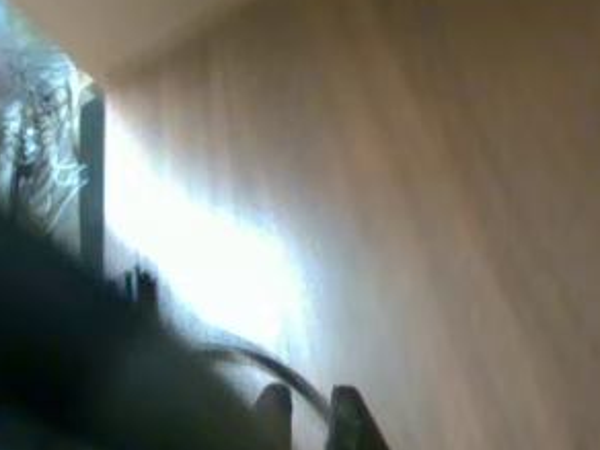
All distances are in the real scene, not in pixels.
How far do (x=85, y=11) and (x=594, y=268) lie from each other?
681 millimetres

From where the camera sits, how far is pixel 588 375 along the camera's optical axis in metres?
0.448

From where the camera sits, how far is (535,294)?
493mm

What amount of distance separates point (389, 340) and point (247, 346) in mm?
134

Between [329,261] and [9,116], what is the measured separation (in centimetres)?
235.9

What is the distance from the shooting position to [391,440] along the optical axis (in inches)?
19.39

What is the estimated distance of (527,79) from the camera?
1.947 feet

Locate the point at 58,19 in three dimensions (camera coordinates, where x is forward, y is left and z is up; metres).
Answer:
(0.845, 0.309, 0.264)

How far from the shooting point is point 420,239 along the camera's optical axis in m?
0.564

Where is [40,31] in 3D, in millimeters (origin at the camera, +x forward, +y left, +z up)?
(853, 336, 251)

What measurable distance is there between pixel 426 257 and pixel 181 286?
25.3cm

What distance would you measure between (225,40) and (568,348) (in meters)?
0.584

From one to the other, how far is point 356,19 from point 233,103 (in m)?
0.173

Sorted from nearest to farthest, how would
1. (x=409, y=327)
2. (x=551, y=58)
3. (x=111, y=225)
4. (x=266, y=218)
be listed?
(x=409, y=327), (x=551, y=58), (x=266, y=218), (x=111, y=225)

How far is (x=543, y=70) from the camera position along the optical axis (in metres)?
0.588

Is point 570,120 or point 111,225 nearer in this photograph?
point 570,120

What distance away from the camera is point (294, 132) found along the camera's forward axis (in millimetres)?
705

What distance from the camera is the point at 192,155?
2.524 feet

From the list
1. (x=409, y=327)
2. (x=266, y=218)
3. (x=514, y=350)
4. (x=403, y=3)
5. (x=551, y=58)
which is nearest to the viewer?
(x=514, y=350)

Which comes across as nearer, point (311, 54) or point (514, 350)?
point (514, 350)

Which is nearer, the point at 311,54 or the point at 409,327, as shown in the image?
the point at 409,327

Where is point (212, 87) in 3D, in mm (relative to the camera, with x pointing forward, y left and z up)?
(815, 107, 170)

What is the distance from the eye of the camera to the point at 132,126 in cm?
85.7
